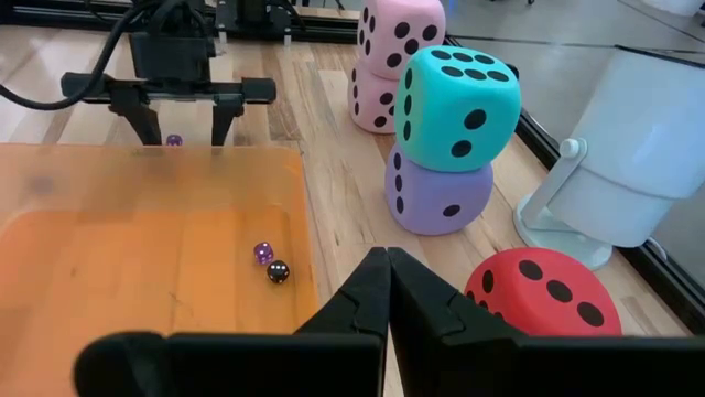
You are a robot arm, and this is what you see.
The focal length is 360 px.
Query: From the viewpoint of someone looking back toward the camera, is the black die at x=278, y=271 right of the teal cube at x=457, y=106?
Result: yes
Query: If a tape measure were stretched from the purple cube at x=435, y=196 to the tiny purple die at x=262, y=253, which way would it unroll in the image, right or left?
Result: left
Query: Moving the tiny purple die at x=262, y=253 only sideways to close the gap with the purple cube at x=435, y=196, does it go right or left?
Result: right
